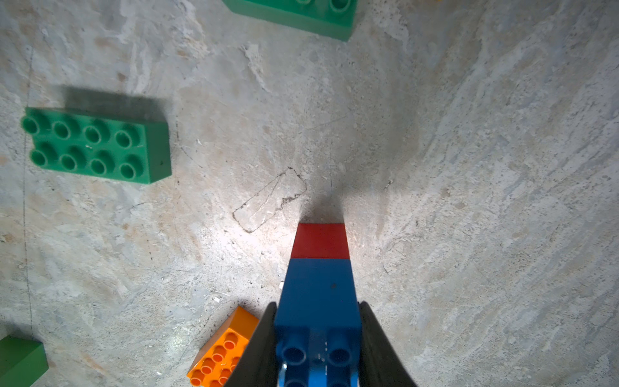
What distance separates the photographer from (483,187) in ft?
0.451

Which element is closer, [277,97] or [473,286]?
[277,97]

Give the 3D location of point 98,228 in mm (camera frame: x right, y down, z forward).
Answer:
(-152, 24, 152)

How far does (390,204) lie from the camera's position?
142 mm

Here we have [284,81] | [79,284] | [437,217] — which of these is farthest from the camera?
[79,284]

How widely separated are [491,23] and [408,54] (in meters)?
0.042

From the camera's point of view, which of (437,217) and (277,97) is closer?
(277,97)

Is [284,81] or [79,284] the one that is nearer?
[284,81]

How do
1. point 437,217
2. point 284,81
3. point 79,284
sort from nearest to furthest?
point 284,81, point 437,217, point 79,284

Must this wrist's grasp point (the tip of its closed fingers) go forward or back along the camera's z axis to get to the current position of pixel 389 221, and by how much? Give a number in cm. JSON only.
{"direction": "forward", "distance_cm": 5.1}

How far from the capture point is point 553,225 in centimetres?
14.5

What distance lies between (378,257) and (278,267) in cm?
7.2

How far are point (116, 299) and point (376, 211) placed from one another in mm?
211

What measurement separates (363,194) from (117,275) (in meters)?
0.191

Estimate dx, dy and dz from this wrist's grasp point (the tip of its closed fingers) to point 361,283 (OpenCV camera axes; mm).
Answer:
(34, 13, 67)

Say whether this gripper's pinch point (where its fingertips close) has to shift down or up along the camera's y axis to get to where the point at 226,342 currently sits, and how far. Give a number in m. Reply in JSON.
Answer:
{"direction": "down", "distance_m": 0.051}

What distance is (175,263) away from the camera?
160 millimetres

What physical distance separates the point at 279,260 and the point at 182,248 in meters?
0.070

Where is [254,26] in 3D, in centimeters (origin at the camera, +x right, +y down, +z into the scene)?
(-3.2, -8.0, 11.4)

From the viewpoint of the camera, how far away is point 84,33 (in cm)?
11.6

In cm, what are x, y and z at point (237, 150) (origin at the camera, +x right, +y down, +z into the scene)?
(-4.8, -2.3, 13.3)

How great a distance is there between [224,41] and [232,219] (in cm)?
9.8

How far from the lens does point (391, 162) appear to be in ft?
0.439

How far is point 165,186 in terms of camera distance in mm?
142

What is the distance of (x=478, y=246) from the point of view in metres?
0.150

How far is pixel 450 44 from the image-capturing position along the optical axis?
11.4cm

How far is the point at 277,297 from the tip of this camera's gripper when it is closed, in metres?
0.082
